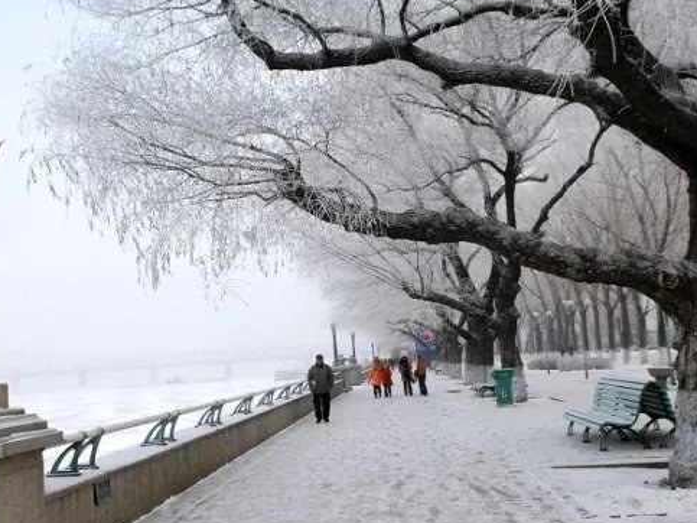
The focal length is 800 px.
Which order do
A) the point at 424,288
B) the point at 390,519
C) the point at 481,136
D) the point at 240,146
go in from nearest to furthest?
the point at 390,519 → the point at 240,146 → the point at 481,136 → the point at 424,288

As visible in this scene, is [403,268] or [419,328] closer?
[403,268]

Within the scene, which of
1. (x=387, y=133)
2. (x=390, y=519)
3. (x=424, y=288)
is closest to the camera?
(x=390, y=519)

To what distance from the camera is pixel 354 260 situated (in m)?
24.8

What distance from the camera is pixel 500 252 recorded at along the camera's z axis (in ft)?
31.4

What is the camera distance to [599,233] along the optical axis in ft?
129

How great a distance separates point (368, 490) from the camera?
32.3 ft

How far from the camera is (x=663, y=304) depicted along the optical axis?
9076mm

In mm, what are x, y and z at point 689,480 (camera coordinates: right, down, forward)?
(3528, 2274, 8480)

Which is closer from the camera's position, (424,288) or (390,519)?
(390,519)

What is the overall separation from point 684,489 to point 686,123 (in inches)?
148

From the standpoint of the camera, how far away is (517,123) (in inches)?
804

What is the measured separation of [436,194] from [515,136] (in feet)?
8.87

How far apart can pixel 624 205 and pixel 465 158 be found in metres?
19.7

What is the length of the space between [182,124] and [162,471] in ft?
13.8

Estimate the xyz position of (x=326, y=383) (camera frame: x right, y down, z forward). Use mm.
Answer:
(-566, 3162, 20657)

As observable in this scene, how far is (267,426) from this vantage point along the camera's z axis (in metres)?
17.5

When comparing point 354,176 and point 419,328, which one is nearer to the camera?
point 354,176

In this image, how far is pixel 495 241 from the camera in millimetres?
9440

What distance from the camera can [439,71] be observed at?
858 centimetres

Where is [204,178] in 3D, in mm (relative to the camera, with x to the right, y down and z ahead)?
(-1735, -997, 9552)

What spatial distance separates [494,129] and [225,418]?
9.08 meters

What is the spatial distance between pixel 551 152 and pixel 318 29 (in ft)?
72.0
